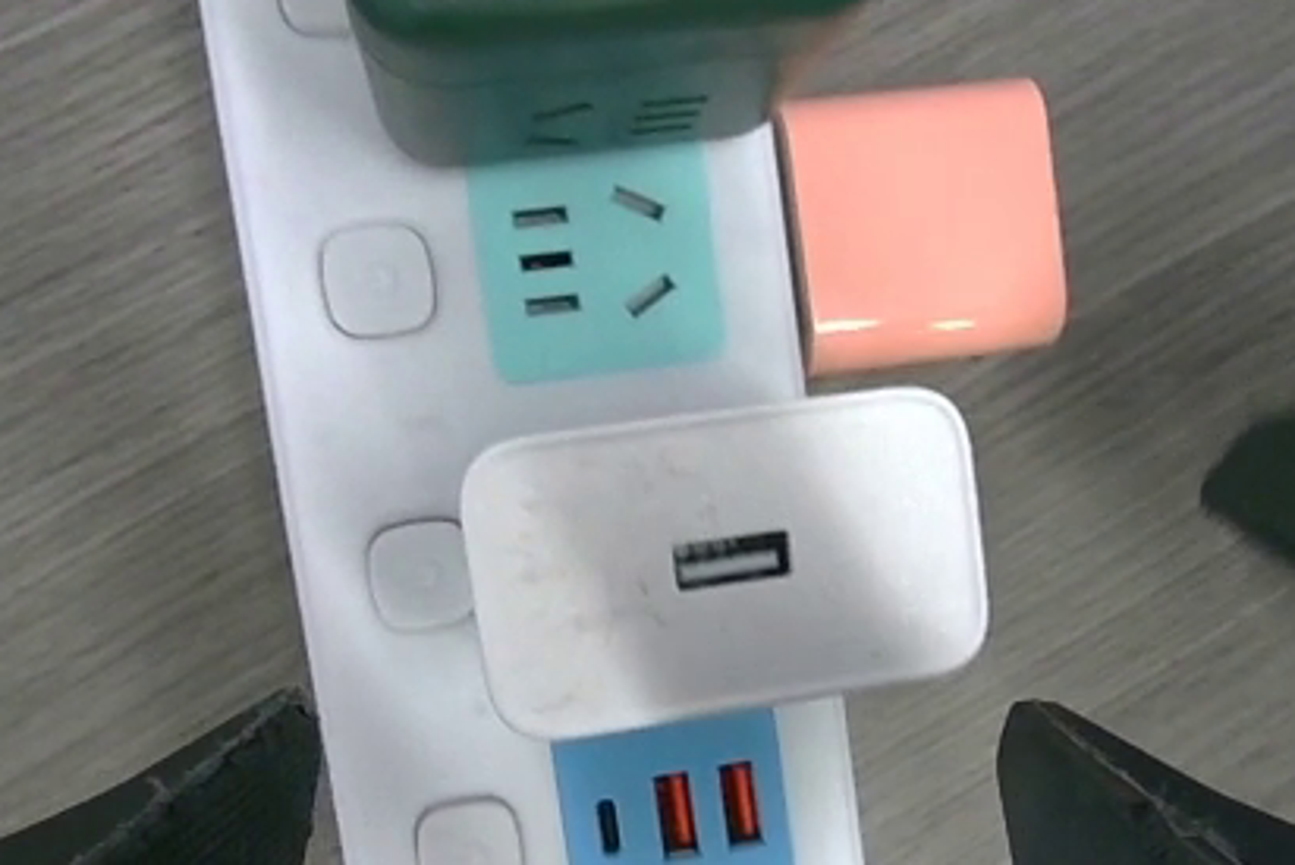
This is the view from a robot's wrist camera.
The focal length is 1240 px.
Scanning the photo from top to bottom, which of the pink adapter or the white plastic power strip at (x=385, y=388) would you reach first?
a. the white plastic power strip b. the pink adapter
b. the pink adapter
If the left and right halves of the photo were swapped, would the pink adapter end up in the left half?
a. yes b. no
a. yes
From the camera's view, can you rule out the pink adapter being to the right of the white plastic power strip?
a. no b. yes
a. no
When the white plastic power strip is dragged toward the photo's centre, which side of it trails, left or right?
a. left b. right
a. left
